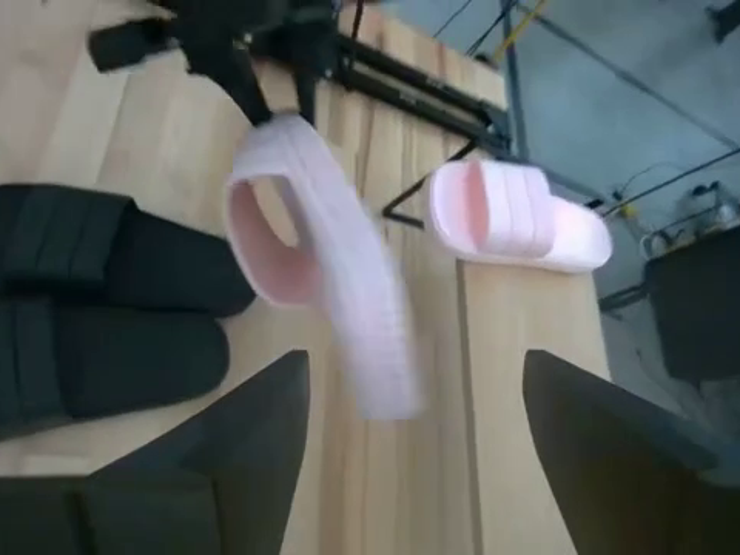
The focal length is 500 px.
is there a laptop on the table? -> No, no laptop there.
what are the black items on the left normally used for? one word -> Footwear
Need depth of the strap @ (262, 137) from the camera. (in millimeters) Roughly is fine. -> Somewhere near 296 mm.
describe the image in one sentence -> A wrist camera view of a wooden table with pink and black slide sandals, where a black robot gripper at the top is holding up one of the pink ones.
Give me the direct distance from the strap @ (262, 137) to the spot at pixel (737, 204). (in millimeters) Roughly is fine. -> It comes to 3384 mm.
